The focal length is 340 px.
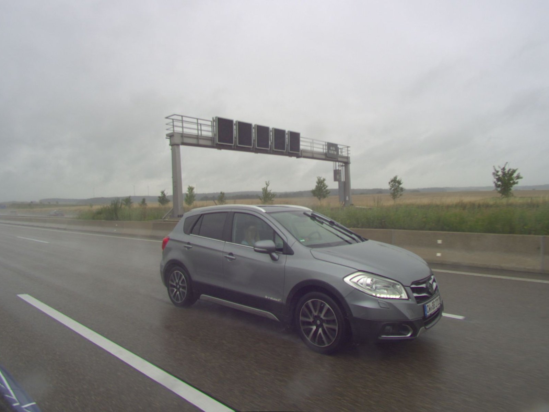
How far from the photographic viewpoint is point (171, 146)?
19.5 meters

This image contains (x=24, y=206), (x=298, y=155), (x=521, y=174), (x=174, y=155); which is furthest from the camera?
(x=521, y=174)

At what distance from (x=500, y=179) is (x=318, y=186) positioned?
1956 cm

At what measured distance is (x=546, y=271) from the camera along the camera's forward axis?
7.81 metres

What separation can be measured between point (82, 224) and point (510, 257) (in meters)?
27.5

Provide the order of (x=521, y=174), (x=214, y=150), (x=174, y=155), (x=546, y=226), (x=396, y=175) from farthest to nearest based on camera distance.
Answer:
(x=396, y=175)
(x=521, y=174)
(x=214, y=150)
(x=174, y=155)
(x=546, y=226)

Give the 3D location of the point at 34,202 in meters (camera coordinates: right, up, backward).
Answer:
(-2.79, 0.04, -3.96)

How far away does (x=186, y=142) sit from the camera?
1960 centimetres

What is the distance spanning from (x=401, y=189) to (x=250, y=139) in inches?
805

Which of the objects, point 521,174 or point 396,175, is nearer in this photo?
point 521,174

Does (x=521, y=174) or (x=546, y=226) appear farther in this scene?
(x=521, y=174)

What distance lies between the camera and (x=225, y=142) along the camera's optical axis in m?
21.7

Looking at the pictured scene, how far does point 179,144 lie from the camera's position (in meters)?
19.3

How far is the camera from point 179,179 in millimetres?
19213

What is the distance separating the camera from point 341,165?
112ft

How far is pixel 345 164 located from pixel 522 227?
85.1ft

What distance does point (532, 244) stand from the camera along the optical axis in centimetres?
805

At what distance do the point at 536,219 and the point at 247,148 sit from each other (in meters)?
17.1

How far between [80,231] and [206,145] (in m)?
13.2

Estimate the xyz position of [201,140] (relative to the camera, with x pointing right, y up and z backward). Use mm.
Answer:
(-4381, 3845, -20609)

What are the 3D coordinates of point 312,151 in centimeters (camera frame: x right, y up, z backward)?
(324, 446, -2908)

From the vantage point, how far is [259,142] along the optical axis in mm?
24447

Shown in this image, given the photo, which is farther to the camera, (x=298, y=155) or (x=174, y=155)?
(x=298, y=155)
